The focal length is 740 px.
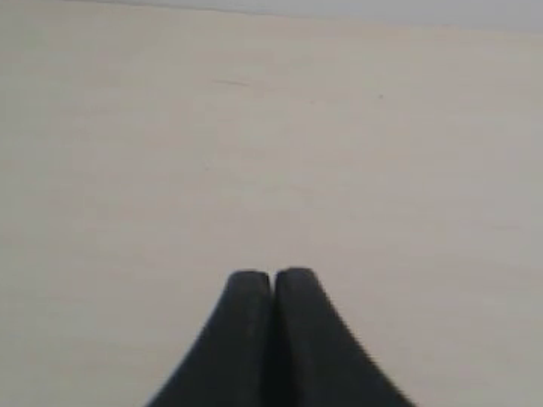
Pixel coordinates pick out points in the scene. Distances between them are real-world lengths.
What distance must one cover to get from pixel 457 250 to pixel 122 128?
0.231 meters

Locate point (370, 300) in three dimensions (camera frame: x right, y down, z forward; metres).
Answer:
(0.050, 0.049, 0.387)

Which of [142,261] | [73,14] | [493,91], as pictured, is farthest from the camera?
[73,14]

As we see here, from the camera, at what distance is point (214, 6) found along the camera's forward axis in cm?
66.5

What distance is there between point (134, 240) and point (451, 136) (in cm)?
23.7

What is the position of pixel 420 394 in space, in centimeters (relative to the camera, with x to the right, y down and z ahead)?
(6.6, 8.3, 34.3)

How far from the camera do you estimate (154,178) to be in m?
0.457

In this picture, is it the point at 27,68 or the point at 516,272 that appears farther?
the point at 27,68

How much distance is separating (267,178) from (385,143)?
3.69 inches

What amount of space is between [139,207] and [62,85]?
16.0 centimetres

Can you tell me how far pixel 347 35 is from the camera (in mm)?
644

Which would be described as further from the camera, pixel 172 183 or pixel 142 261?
pixel 172 183

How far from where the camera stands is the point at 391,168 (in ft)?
1.581

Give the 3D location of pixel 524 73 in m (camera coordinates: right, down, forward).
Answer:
(0.206, -0.107, 0.604)

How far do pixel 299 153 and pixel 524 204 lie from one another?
0.143 metres

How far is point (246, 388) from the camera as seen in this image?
85 mm

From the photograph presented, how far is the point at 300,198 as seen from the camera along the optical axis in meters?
0.451

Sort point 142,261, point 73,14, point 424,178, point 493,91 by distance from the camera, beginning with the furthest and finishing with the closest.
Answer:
point 73,14
point 493,91
point 424,178
point 142,261

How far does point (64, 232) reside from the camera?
1.354 feet

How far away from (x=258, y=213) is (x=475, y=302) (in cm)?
12.9

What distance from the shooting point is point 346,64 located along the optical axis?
59.8 centimetres

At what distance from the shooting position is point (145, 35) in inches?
24.37
